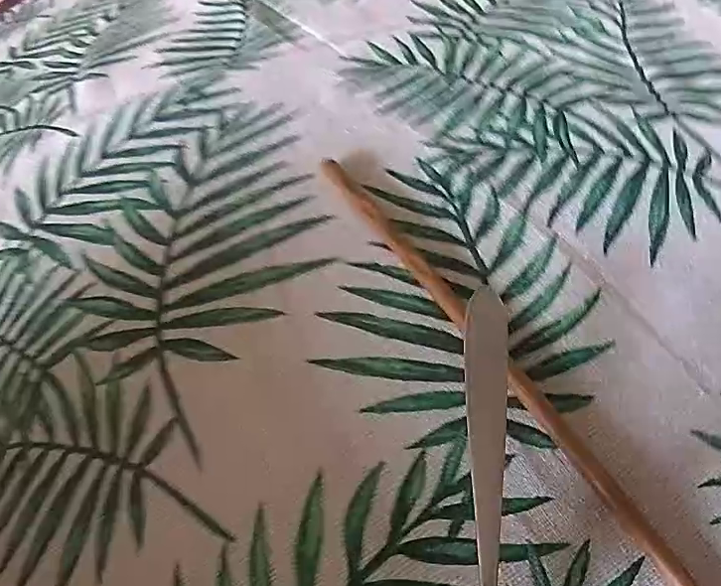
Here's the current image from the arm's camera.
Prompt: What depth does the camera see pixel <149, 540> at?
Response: About 145 mm.

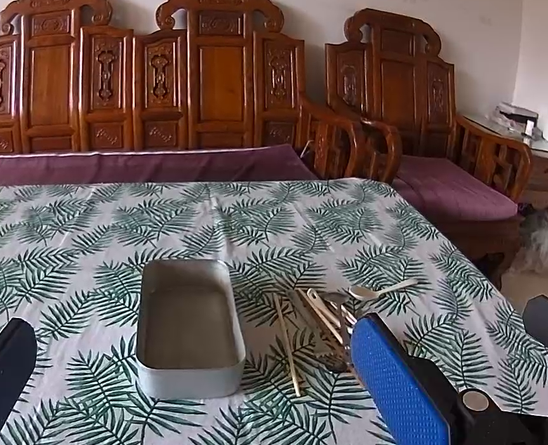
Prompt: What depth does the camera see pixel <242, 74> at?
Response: About 1494 mm.

